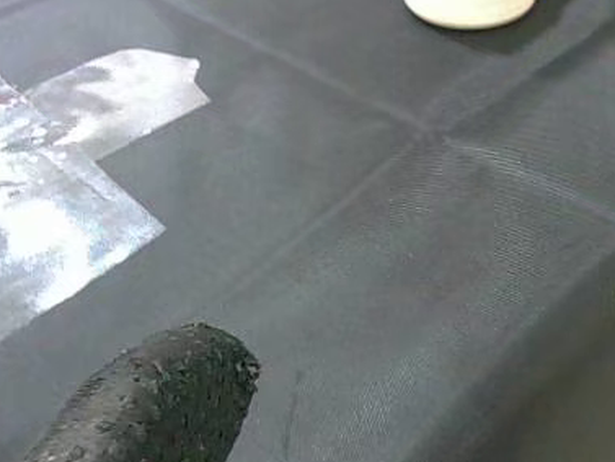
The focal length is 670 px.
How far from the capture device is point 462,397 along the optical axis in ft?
0.506

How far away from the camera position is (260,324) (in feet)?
0.575

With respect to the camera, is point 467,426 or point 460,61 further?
point 460,61

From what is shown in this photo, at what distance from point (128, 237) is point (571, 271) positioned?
12.7 centimetres

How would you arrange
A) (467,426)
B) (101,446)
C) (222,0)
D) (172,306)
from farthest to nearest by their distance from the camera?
(222,0) > (172,306) > (467,426) > (101,446)

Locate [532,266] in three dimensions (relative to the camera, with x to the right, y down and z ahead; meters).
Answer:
(0.062, 0.010, 0.176)

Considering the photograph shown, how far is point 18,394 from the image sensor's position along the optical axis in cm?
16.8

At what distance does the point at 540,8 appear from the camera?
0.262 metres

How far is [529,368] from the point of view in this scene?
15.9 cm

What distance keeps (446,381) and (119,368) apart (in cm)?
9.6

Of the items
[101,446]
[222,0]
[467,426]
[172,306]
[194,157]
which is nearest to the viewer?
[101,446]

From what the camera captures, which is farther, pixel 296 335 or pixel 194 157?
pixel 194 157

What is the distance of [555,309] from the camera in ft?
0.550

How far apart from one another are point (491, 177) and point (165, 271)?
0.100 metres

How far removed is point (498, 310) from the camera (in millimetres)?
168

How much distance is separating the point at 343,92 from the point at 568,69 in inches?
3.21

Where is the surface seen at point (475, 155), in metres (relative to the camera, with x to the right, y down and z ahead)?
(0.054, -0.023, 0.209)

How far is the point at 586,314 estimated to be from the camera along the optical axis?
168 millimetres

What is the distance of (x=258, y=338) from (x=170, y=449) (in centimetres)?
9.5

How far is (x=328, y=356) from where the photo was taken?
0.165 meters

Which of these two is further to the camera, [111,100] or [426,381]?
[111,100]

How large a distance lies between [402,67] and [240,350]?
169 mm

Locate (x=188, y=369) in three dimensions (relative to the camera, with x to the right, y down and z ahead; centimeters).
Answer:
(-1.5, 1.8, 8.5)
